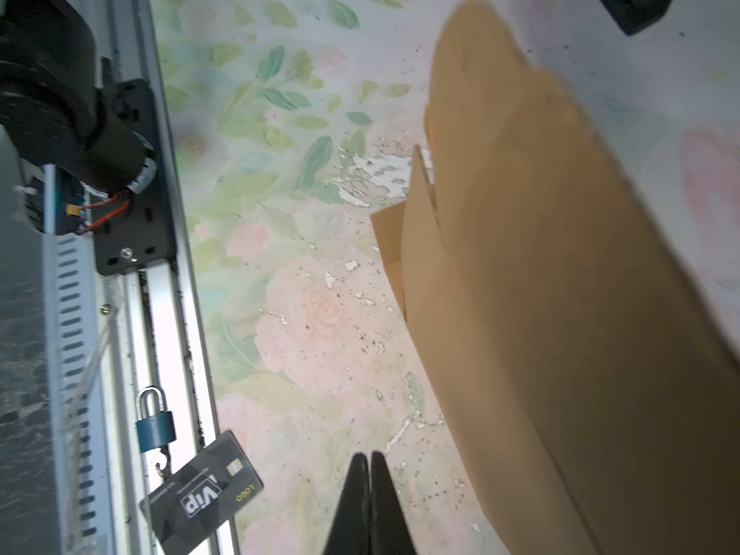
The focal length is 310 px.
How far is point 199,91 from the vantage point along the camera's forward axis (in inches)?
13.82

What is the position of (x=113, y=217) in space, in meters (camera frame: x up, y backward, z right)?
(0.053, -0.294, -0.243)

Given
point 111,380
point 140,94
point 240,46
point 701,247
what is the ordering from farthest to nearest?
1. point 240,46
2. point 140,94
3. point 701,247
4. point 111,380

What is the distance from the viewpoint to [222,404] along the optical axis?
0.266 metres

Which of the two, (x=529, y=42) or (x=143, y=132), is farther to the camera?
(x=529, y=42)

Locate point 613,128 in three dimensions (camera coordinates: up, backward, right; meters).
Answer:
(0.148, -0.345, 0.259)

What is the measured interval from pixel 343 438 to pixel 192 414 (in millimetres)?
133

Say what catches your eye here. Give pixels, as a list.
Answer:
- paper box [561,312]

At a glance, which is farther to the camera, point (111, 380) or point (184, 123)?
point (184, 123)

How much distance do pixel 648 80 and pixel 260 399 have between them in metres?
0.515

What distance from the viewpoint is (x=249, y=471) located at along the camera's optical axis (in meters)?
0.251

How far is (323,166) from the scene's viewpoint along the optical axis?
328 mm

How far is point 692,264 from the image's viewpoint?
0.306 m

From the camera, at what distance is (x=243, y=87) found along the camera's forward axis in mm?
353

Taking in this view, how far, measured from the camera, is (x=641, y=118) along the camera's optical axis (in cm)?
34.8

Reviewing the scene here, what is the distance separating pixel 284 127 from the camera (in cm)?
34.0

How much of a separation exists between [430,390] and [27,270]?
0.393m

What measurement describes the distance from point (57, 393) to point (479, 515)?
1.219 feet
